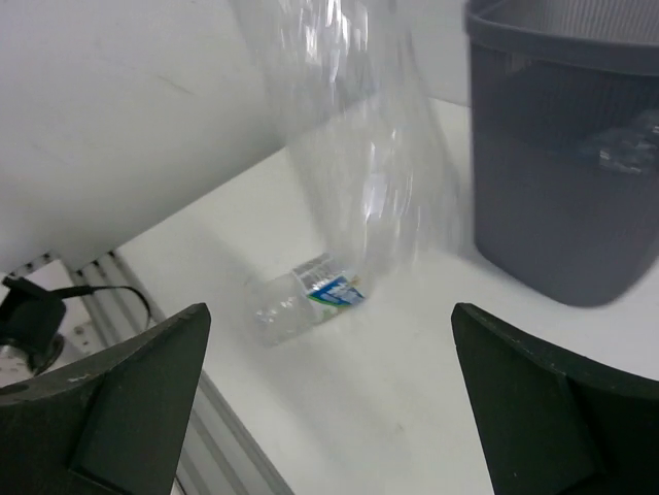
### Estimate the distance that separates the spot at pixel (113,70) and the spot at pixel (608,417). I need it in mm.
786

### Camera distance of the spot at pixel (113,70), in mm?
657

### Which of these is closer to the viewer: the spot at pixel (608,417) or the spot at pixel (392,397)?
spot at pixel (608,417)

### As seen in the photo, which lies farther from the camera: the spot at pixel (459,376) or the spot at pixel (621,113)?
spot at pixel (459,376)

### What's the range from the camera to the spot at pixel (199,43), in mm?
713

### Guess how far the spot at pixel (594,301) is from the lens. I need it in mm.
454

